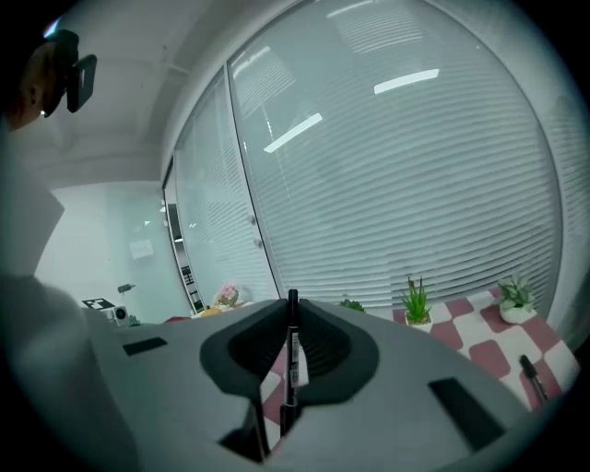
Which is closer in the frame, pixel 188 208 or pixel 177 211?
pixel 188 208

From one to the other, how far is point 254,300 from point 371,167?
0.768m

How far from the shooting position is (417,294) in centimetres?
20.5

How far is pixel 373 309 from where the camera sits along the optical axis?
1.160ft

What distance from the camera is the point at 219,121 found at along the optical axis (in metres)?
0.644

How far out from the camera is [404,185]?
29.0 centimetres

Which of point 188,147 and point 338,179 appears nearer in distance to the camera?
point 338,179

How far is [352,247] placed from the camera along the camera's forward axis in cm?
38.8

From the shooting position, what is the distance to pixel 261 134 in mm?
493

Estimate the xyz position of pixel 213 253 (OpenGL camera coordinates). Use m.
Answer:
(-0.552, -0.129, -0.846)

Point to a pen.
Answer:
(291, 355)

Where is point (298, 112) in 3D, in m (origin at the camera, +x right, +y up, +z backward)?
(0.007, 0.426, -0.396)

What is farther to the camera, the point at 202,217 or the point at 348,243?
the point at 202,217

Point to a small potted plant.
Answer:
[514, 300]

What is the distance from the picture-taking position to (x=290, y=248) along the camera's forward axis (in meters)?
0.506

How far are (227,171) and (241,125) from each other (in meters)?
0.237

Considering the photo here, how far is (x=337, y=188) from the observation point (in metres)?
0.384

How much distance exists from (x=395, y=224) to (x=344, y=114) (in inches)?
13.68

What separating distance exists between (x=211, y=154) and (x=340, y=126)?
77.8 centimetres
